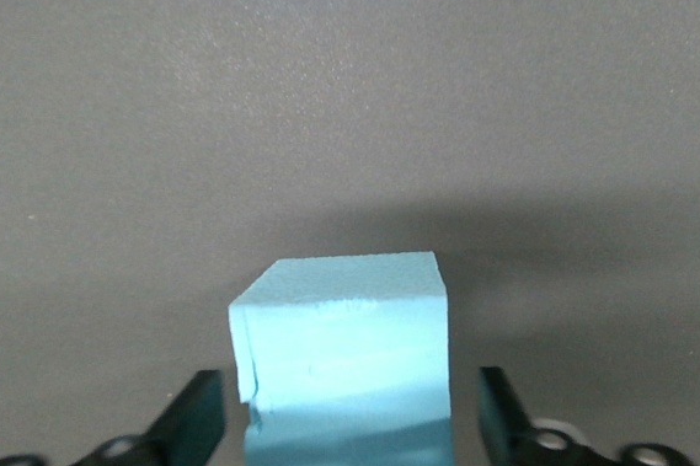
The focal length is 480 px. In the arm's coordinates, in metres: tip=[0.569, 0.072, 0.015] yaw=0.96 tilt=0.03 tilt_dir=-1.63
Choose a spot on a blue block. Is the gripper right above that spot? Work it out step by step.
Blue block: pixel (338, 337)
Spot straight below the gripper: (352, 403)
Error right in the image ≈ 0.002 m
Error up in the image ≈ 0.038 m
Image right, in the arm's axes = (cos(yaw), sin(yaw)) = (cos(0.96), sin(0.96)) = (0.574, 0.819)
Image up, in the arm's axes = (-sin(yaw), cos(yaw)) = (-0.819, 0.574)
Move = error right × image right + error up × image up = 0.002 × (0.574, 0.819) + 0.038 × (-0.819, 0.574) = (-0.030, 0.023) m
New position = tip + move = (0.569, 0.072) + (-0.030, 0.023) = (0.539, 0.095) m
Length of the move = √((-0.030)² + 0.023²) = 0.038 m
Lined up (within 0.02 m)? 0.038 ≥ 0.02, so no
